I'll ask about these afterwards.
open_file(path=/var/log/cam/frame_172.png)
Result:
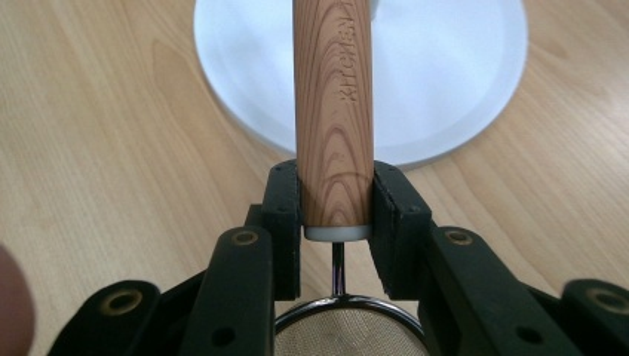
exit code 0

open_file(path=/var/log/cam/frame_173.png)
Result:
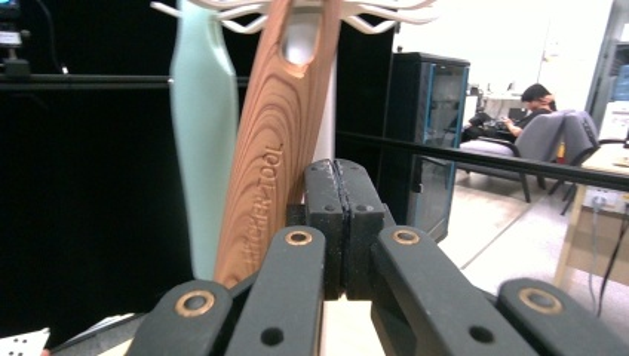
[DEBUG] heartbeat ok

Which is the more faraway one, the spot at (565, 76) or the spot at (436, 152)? spot at (565, 76)
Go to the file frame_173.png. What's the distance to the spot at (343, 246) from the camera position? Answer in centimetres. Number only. 8.4
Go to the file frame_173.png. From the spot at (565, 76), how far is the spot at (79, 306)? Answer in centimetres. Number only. 459.1
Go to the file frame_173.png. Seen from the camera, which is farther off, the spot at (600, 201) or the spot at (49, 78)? spot at (600, 201)
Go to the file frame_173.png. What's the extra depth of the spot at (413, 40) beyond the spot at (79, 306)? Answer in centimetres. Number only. 226.8
